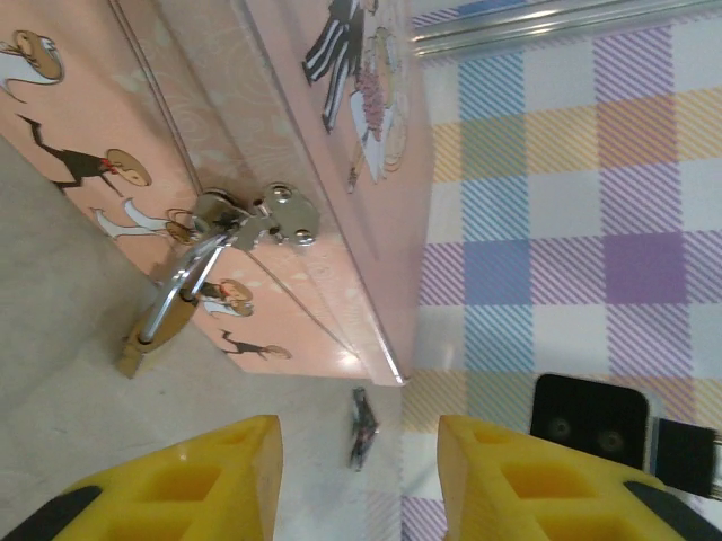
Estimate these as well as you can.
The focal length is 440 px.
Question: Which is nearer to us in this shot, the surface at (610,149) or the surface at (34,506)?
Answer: surface at (34,506)

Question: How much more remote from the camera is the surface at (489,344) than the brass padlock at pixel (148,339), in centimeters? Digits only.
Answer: 45.9

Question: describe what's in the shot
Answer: A pink box printed with cartoon figures has a brass padlock hanging at its metal latch, next to a colorful plaid surface with a black and silver object on it, and two yellow gripper fingers are at the bottom.

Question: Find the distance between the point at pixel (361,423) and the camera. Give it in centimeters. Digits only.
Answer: 38.5

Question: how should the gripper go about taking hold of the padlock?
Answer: Grip it by the brass body and move gently, since the shackle is hooked through the box's latch.

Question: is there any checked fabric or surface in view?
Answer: yes, on the right side

